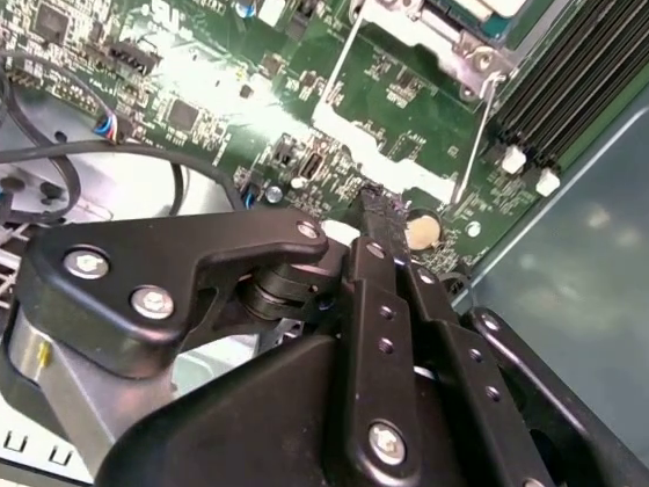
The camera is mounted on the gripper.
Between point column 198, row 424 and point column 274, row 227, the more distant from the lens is point column 274, row 227.
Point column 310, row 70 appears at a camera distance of 19 centimeters.
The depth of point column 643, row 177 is 18 centimeters.
